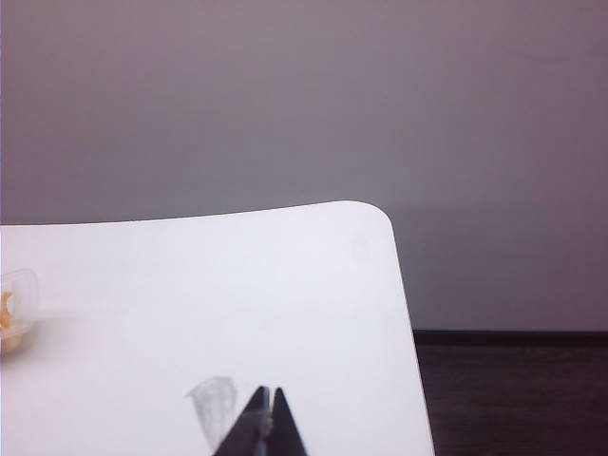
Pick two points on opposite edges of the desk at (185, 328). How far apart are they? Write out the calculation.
Real span ≈ 32.5 cm
Endpoints: (9, 328), (411, 328)
Span in pixels = 411 - 9 = 402 px
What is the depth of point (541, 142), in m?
0.758
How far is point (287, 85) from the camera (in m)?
0.723
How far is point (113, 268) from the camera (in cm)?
43.3
